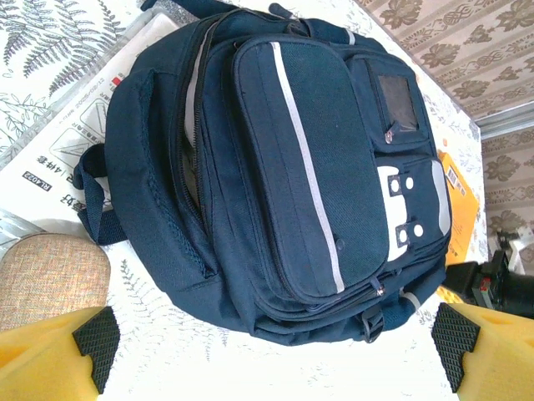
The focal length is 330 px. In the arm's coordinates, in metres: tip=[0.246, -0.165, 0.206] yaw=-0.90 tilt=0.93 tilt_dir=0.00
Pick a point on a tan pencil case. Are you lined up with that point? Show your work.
Tan pencil case: at (50, 280)
Going straight down, the gripper lands at: (109, 295)
Error right in the picture ≈ -0.042 m
Error up in the picture ≈ 0.012 m
Picture right, in the arm's axes = (cos(yaw), sin(yaw)) = (cos(-0.90), sin(-0.90)) = (0.622, -0.783)
Picture up, in the arm's axes = (-sin(yaw), cos(yaw)) = (0.783, 0.622)
Move = error right × picture right + error up × picture up = -0.042 × (0.622, -0.783) + 0.012 × (0.783, 0.622) = (-0.017, 0.040) m
Target = tip + move = (0.246, -0.165) + (-0.017, 0.040) = (0.229, -0.125) m
Distance to move = √((-0.017)² + 0.040²) = 0.043 m
Lined up (within 0.02 m)? 0.043 ≥ 0.02, so no
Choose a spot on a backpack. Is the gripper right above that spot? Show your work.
Backpack: at (292, 167)
Going straight down, the gripper lands at: (109, 295)
Error right in the picture ≈ 0.114 m
Error up in the picture ≈ 0.101 m
Picture right, in the arm's axes = (cos(yaw), sin(yaw)) = (cos(-0.90), sin(-0.90)) = (0.622, -0.783)
Picture up, in the arm's axes = (-sin(yaw), cos(yaw)) = (0.783, 0.622)
Move = error right × picture right + error up × picture up = 0.114 × (0.622, -0.783) + 0.101 × (0.783, 0.622) = (0.150, -0.026) m
Target = tip + move = (0.246, -0.165) + (0.150, -0.026) = (0.396, -0.191) m
Distance to move = √(0.150² + (-0.026)²) = 0.152 m
Lined up (within 0.02 m)? 0.152 ≥ 0.02, so no
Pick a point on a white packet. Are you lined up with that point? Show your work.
White packet: at (76, 142)
Going straight down, the gripper lands at: (109, 295)
Error right in the picture ≈ -0.035 m
Error up in the picture ≈ 0.111 m
Picture right, in the arm's axes = (cos(yaw), sin(yaw)) = (cos(-0.90), sin(-0.90)) = (0.622, -0.783)
Picture up, in the arm's axes = (-sin(yaw), cos(yaw)) = (0.783, 0.622)
Move = error right × picture right + error up × picture up = -0.035 × (0.622, -0.783) + 0.111 × (0.783, 0.622) = (0.065, 0.096) m
Target = tip + move = (0.246, -0.165) + (0.065, 0.096) = (0.311, -0.069) m
Distance to move = √(0.065² + 0.096²) = 0.116 m
Lined up (within 0.02 m)? 0.116 ≥ 0.02, so no
